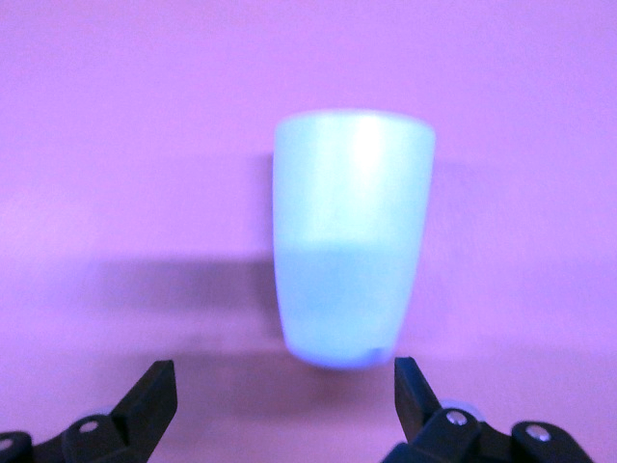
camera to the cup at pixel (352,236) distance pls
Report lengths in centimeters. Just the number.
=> 14.3
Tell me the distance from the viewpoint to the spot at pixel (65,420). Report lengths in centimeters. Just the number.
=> 21.3
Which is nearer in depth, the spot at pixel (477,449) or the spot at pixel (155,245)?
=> spot at pixel (477,449)
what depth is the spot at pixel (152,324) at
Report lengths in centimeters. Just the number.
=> 21.6
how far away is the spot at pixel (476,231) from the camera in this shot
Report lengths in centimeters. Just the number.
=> 21.5
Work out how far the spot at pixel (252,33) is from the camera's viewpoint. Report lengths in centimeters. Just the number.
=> 23.0
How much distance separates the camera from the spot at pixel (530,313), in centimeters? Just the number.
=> 21.0
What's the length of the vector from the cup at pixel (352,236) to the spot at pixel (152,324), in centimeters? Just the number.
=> 14.0
